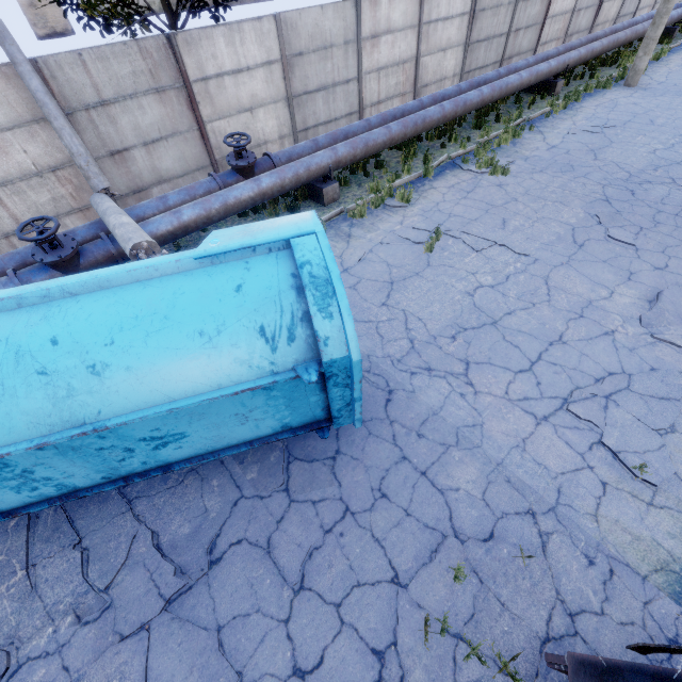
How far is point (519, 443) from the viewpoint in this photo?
4719 millimetres

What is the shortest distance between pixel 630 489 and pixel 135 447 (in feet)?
19.2

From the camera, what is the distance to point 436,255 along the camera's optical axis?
7703mm

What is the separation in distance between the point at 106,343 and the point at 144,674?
334cm

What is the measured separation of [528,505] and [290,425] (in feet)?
10.2

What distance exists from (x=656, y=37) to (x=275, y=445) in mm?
20546

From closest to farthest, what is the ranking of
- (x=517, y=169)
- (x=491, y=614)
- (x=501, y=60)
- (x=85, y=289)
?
(x=85, y=289)
(x=491, y=614)
(x=517, y=169)
(x=501, y=60)

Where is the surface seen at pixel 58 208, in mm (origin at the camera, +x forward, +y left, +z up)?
(8156, 6767, 3173)

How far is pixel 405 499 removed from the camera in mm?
4355

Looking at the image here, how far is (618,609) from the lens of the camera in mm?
3510

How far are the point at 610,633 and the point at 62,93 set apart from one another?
12401 millimetres

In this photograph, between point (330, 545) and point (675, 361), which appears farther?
point (675, 361)

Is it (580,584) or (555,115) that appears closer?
(580,584)

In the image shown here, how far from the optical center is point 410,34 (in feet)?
38.8

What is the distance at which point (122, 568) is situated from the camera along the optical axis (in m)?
4.08

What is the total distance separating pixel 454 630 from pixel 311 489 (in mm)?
2107

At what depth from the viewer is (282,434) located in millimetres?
4332

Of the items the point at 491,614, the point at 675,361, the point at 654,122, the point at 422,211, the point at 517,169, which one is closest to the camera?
the point at 491,614

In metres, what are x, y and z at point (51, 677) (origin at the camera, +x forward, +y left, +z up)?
(3.49, 2.96, -3.44)

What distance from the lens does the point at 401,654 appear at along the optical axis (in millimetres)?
3367

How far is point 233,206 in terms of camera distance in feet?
25.6

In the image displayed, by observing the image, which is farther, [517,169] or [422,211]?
[517,169]

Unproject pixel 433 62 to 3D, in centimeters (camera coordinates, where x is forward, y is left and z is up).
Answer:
(1309, -354, 1070)
